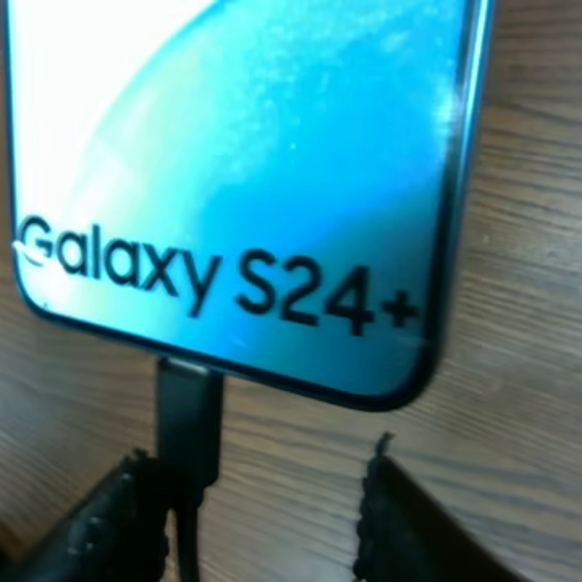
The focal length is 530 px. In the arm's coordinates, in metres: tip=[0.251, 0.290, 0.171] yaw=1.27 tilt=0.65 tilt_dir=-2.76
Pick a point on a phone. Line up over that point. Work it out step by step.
Phone: at (244, 130)
Spot straight below the gripper: (430, 379)
Gap right in the picture ≈ 0.011 m, after correcting for the viewing angle (in raw pixels, the point is left of the landing spot)
Gap up in the picture ≈ 0.053 m
Picture right, in the arm's axes = (cos(yaw), sin(yaw)) = (cos(1.27), sin(1.27)) = (0.296, 0.955)
Picture up, in the arm's axes = (-sin(yaw), cos(yaw)) = (-0.955, 0.296)
Move = gap right × picture right + gap up × picture up = 0.011 × (0.296, 0.955) + 0.053 × (-0.955, 0.296) = (-0.047, 0.026) m
Goal = tip + move = (0.251, 0.290) + (-0.047, 0.026) = (0.204, 0.316) m
Distance to move = √((-0.047)² + 0.026²) = 0.054 m
Already lined up (within 0.02 m)? 0.054 ≥ 0.02, so no
